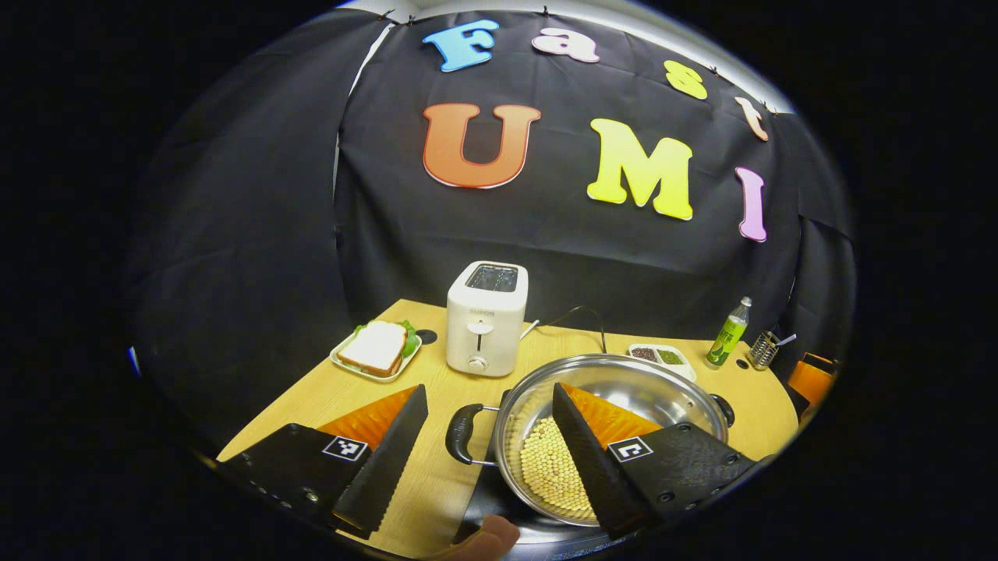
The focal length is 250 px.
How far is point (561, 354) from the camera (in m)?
0.462
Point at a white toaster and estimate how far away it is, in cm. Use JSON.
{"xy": [486, 294], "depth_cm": 35.1}
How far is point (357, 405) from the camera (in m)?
0.265
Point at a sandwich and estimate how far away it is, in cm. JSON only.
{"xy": [383, 344], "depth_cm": 36.0}
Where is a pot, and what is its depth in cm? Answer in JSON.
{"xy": [628, 380], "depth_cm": 27.4}
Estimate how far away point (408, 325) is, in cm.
43.2
